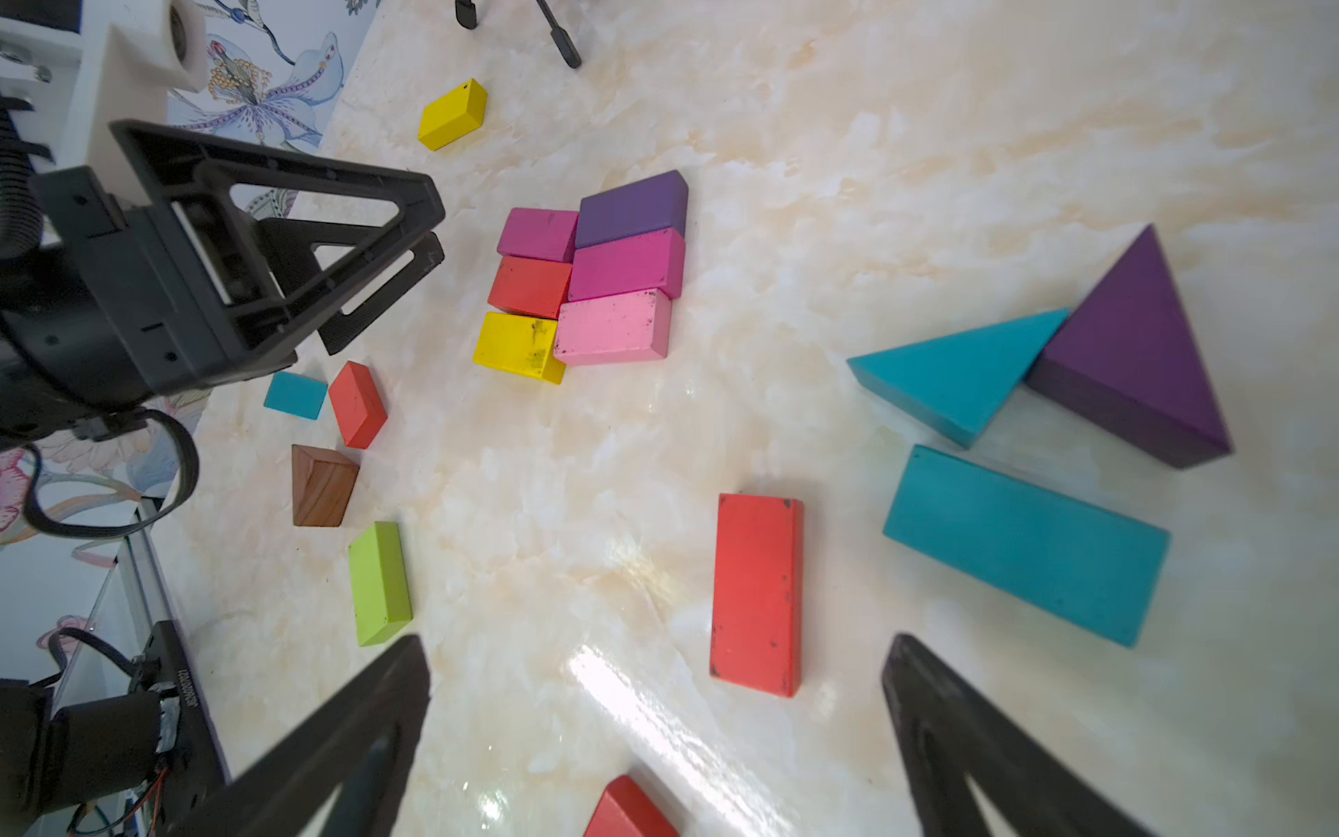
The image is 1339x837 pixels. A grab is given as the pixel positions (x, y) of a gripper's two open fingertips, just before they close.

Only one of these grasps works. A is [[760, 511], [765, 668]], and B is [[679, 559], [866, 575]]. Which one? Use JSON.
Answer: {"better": "B", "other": "too_narrow"}

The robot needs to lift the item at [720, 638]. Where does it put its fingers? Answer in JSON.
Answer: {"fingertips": [[700, 576], [835, 598]]}

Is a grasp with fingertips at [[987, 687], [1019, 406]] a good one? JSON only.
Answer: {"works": false, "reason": "blocked"}

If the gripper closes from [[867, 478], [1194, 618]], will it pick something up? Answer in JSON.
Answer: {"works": true}

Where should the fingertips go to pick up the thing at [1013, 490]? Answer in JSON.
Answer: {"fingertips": [[867, 460], [1202, 645]]}

